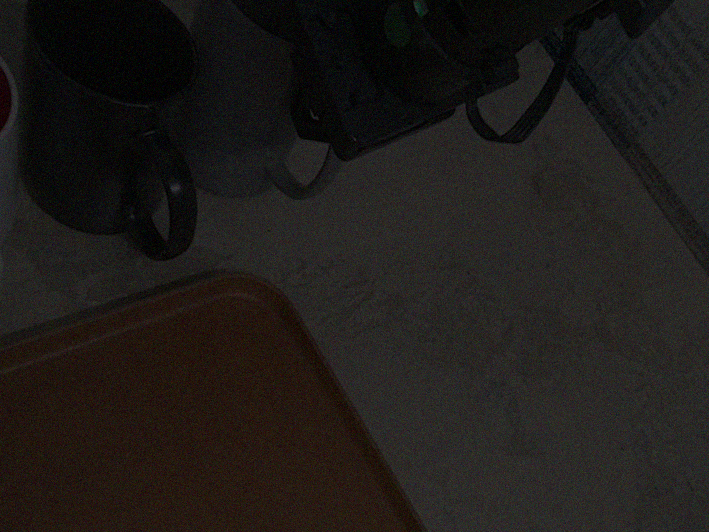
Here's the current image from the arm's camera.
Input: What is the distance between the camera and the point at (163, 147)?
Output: About 0.35 meters from the camera.
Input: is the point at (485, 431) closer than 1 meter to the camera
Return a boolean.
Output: True
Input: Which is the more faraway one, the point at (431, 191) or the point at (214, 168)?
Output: The point at (431, 191).
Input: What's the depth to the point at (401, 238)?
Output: It's 0.51 meters away.
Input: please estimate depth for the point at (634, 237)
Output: 0.63 meters or so.
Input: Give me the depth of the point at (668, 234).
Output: It's 0.66 meters away.
